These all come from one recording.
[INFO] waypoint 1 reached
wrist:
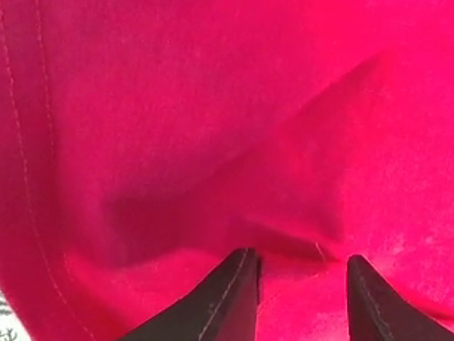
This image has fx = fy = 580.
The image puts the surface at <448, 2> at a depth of 120 millimetres.
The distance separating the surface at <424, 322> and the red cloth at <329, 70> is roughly 59 millimetres.
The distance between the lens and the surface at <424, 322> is 92 millimetres.
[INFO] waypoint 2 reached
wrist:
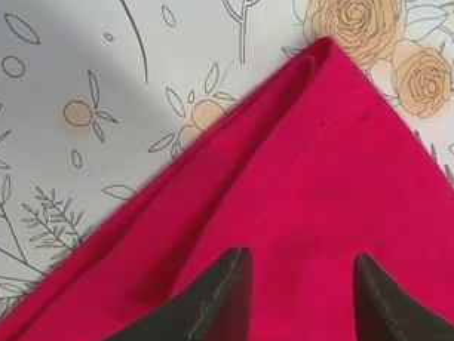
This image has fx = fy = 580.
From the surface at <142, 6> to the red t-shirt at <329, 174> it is 86 millimetres.
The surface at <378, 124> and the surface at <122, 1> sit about 99 millimetres from each other.
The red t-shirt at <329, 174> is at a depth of 213 millimetres.
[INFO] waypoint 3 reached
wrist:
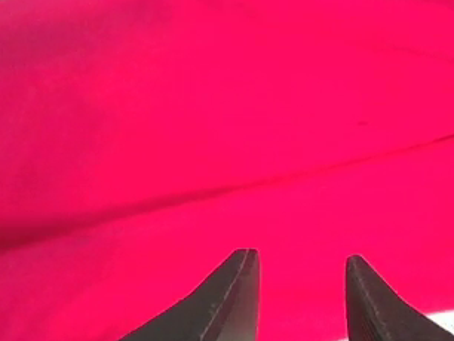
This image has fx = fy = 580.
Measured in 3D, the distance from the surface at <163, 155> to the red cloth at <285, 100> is 58 millimetres.
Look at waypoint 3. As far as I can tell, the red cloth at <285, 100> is 256 millimetres from the camera.
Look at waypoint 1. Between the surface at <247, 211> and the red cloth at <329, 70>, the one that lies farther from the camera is the surface at <247, 211>.
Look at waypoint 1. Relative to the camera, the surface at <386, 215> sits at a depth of 153 millimetres.
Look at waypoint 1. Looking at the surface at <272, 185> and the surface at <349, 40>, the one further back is the surface at <272, 185>.
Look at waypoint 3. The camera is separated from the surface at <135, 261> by 275 millimetres.
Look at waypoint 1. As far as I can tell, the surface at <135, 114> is 133 millimetres from the camera.
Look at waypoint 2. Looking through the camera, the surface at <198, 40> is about 195 millimetres away.
